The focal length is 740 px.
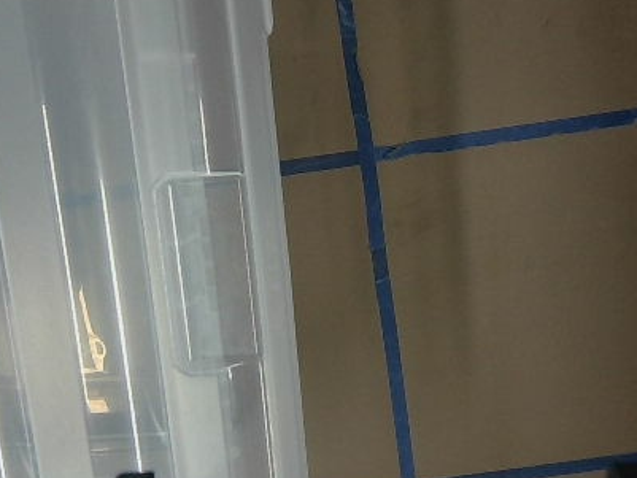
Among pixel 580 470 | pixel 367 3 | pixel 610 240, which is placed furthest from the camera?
pixel 580 470

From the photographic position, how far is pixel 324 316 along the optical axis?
1.642ft

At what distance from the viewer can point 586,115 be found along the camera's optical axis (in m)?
0.471

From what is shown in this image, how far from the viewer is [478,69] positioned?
0.465 m

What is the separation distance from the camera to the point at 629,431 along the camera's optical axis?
1.697ft

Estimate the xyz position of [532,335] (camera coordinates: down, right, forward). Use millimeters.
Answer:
(66, 145, 503)

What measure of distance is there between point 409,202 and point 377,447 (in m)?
0.174

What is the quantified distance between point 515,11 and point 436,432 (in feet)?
0.940

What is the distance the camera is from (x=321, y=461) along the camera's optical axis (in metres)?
0.523

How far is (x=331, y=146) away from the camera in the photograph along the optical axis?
47.6cm

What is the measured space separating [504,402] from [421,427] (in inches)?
2.35

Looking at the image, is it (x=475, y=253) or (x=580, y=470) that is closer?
(x=475, y=253)

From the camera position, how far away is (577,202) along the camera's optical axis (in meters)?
0.483

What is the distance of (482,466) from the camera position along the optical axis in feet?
1.717

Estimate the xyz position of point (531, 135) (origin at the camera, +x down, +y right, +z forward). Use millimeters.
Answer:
(-67, 137, 474)

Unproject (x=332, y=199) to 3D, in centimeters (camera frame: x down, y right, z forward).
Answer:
(-2.6, 0.9, 48.3)

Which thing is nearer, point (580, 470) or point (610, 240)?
point (610, 240)

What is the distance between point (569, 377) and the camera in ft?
1.670

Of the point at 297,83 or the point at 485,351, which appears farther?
the point at 485,351

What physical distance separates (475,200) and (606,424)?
0.607 feet

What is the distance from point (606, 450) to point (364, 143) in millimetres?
275

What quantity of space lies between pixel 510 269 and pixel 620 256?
73 mm

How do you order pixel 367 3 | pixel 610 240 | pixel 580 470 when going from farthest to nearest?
1. pixel 580 470
2. pixel 610 240
3. pixel 367 3
